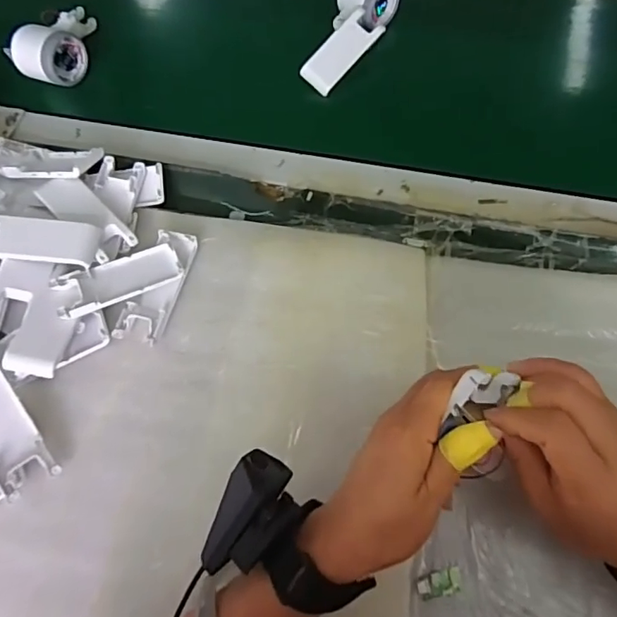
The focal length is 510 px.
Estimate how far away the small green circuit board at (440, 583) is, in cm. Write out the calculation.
Endpoints: (415, 588), (461, 578)
True span: about 3.3 cm
Span in the image = sqrt((461 - 415)^2 + (588 - 578)^2) = 47 px
Distance = focal length * true span / span in the image = 510 * 3.3 / 47 = 35.8 cm
